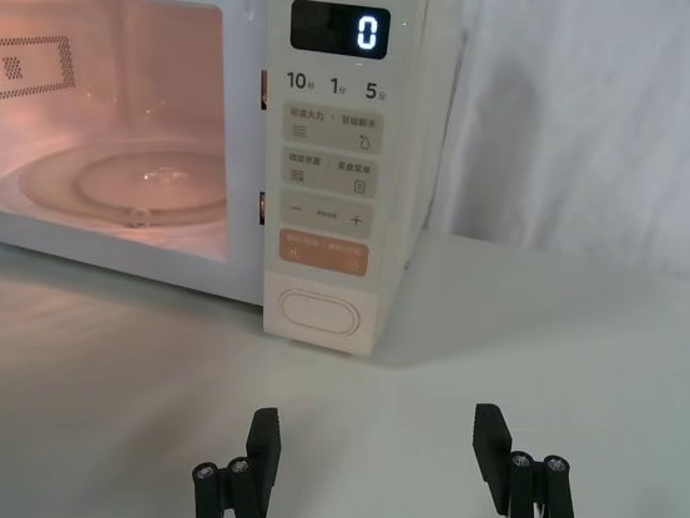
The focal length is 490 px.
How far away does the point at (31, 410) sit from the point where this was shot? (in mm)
296 mm from the camera.
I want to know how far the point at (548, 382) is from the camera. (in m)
0.359 m or so.
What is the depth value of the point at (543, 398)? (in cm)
Roughly 34.4 cm.
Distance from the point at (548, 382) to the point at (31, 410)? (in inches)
They're about 13.5 in apart.
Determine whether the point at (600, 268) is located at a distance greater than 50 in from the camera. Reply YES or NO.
NO
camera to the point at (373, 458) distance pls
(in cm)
Looks like 28.8 cm.
